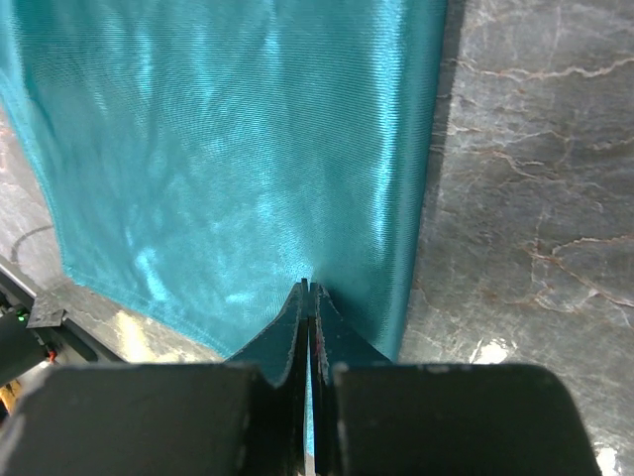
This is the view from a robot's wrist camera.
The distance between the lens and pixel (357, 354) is 82 millimeters.
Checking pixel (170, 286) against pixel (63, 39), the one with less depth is pixel (63, 39).
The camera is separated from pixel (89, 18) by 163 millimeters.
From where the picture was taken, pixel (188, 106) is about 154 millimeters away.
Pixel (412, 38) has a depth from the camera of 97 millimeters.
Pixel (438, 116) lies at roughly 104 millimeters from the camera.
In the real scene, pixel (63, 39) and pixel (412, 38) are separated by 168 millimeters, point to point.
